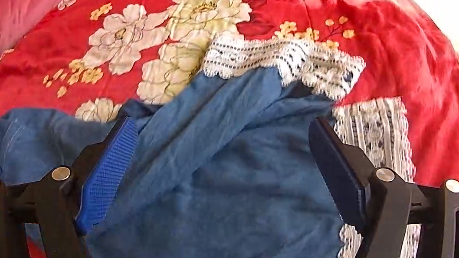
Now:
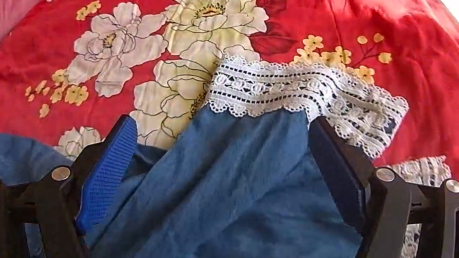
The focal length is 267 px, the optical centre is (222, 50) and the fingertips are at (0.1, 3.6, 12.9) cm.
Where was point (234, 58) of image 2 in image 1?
[223, 38]
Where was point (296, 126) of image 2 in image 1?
[270, 77]
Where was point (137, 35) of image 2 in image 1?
[144, 28]
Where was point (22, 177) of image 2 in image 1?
[41, 144]
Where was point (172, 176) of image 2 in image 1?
[173, 116]
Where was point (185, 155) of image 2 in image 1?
[184, 103]
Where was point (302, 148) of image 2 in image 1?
[275, 93]
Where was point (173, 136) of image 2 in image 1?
[174, 96]
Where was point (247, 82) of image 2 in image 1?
[233, 54]
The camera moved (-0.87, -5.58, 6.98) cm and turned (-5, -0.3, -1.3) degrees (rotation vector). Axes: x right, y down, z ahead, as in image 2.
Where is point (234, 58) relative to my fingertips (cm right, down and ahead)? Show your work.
Match in image 1: (223, 38)
Lens distortion: small
Corrected for the turn = (223, 38) rotated by (5, 0.3, 1.3) degrees = (225, 15)
Disparity in y = 15 − 58 = -43 px
Pixels from centre = 15 − 50 = -35 px
Depth = (focal length × move down − pixels from centre × move ahead) / disparity = (267 × (-5.58) − (-35) × 6.98) / (-43) = (-1489.86 − (-244.3)) / (-43) = -1245.56 / (-43) = 29.0 cm
Right of the camera = (x − centre x) × depth / focal length = (234 − 222) × 29.0 / 267 = 1.3 cm
Down from the camera = (y − centre y) × depth / focal length = (58 − 50) × 29.0 / 267 = 0.9 cm
From the fingertips = (right, down, depth) − fingertips = (1.3, 0.9, 29.0) − (0.1, 3.6, 12.9) = (1.2, -2.7, 16.1) cm
If I closed now, would that point be between the fingertips? no
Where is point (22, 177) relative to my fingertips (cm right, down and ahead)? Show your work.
Match in image 1: (41, 144)
Lens distortion: too large to triangulate
Depth by eye ≈ 21.1 cm
Right of the camera ≈ -22.6 cm
Down from the camera ≈ 14.4 cm
From the fingertips = (right, down, depth) − fingertips = (-22.6, 14.4, 21.1) − (0.1, 3.6, 12.9) = (-22.7, 10.8, 8.2) cm
If I closed now, would that point be between the fingertips? no
